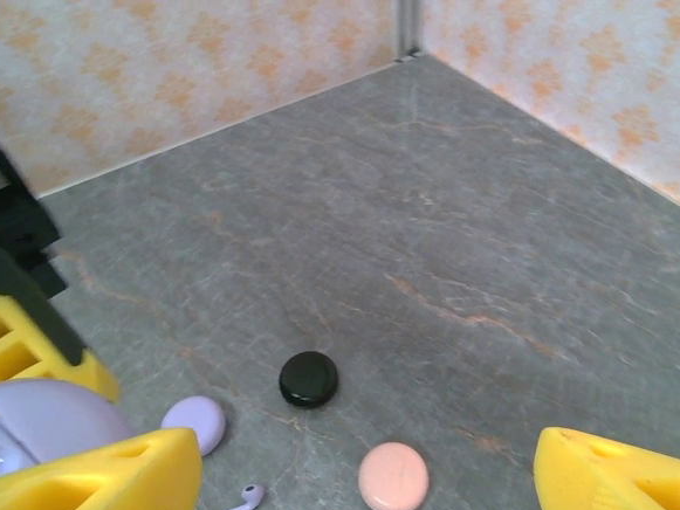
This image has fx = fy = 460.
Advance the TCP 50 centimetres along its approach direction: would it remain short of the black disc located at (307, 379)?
No.
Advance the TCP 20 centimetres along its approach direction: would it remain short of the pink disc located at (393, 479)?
No.
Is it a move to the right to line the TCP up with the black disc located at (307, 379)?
No.
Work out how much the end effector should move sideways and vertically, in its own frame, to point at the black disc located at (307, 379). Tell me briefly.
Shift 4.8 centimetres to the left and 16.3 centimetres down.
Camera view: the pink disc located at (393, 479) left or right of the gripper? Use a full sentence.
In the photo, the pink disc located at (393, 479) is found to the right of the gripper.
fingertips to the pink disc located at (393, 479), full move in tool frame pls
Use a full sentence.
It's 1.9 centimetres to the right, 19.1 centimetres down and 15.4 centimetres forward.
